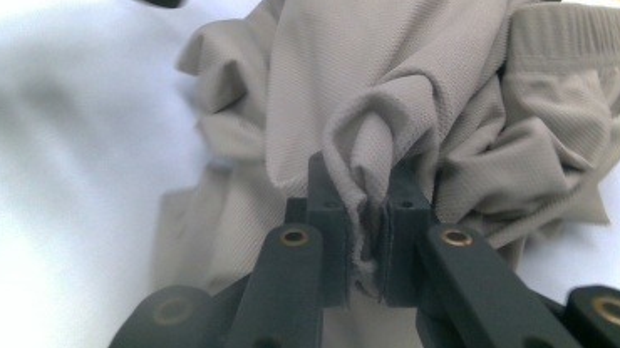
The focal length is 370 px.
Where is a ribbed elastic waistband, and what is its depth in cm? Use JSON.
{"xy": [565, 35], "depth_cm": 10.5}
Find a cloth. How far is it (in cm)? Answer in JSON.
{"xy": [409, 59], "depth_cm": 9.4}
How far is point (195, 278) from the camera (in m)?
0.12
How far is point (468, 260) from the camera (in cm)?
6.3
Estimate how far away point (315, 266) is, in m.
0.06
